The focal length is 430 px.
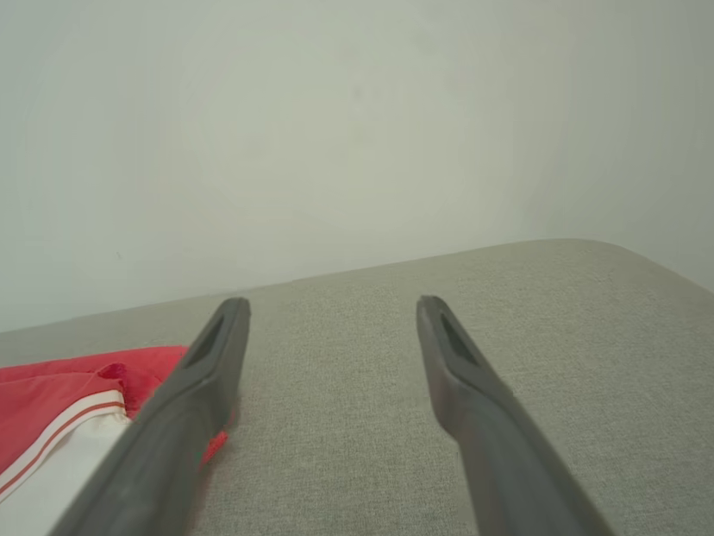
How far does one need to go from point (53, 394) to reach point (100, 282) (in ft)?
1.330

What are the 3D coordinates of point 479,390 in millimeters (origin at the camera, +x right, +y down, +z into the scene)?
(23, 23, 79)

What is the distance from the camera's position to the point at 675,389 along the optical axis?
0.246 meters

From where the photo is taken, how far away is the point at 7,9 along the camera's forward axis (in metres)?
0.523

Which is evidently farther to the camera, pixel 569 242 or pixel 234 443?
pixel 569 242

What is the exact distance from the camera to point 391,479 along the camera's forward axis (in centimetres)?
22.2

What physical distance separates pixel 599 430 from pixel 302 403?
0.601 feet

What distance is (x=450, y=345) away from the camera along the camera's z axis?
0.306ft

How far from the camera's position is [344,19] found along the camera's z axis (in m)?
0.546

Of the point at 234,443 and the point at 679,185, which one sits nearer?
the point at 234,443

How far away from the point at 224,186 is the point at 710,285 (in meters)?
0.775

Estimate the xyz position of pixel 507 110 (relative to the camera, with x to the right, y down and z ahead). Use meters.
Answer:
(0.202, -0.212, 0.589)

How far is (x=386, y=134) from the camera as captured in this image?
0.592 meters

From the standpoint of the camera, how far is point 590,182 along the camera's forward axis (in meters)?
0.624

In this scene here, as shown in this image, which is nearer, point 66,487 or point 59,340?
point 66,487

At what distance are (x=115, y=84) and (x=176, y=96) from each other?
0.079m

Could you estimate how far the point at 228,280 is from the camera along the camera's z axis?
64.7 cm
